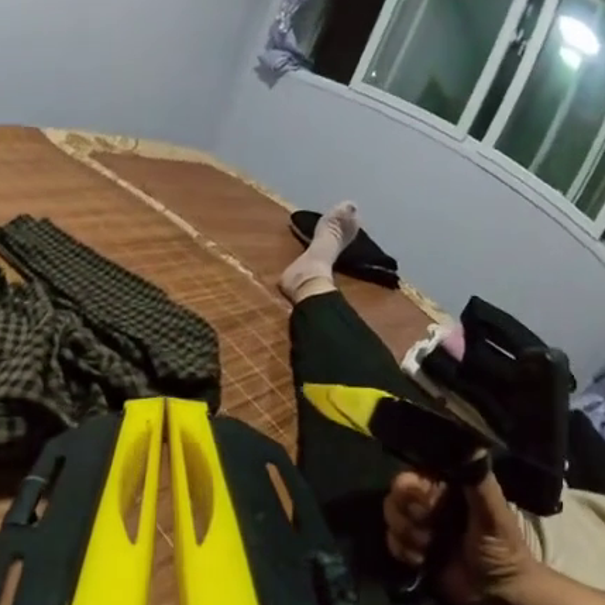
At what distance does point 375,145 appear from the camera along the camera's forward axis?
2.755 meters

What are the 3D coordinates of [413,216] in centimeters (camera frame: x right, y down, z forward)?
(73.8, -56.9, 265.6)

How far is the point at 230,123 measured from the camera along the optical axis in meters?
3.211

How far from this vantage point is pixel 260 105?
122.30 inches

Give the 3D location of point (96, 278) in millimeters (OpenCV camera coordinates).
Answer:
(-390, -61, 709)

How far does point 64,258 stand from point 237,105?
9.581ft

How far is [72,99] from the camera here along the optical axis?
203.2 cm

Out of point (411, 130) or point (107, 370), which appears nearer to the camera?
point (107, 370)

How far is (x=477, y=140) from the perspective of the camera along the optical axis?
251.1 centimetres

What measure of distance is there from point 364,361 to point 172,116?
9.002 feet

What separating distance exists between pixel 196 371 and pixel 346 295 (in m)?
0.842

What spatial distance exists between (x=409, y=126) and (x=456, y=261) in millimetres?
938

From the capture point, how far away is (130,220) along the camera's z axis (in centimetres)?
102.9

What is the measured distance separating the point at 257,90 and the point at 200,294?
9.231 feet

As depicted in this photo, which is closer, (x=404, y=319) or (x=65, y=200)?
(x=65, y=200)

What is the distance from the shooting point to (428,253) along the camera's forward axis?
2.611 meters

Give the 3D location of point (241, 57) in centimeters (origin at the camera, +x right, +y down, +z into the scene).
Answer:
(-33.2, -201.6, 302.4)

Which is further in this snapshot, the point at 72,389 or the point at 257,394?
the point at 257,394

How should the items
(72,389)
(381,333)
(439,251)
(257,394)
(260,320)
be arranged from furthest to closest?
(439,251)
(381,333)
(260,320)
(257,394)
(72,389)

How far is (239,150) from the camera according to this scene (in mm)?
3184

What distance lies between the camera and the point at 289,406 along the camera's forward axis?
702 mm

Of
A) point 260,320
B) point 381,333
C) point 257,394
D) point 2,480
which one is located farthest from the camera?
point 381,333

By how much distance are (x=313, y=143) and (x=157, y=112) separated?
112.2 cm
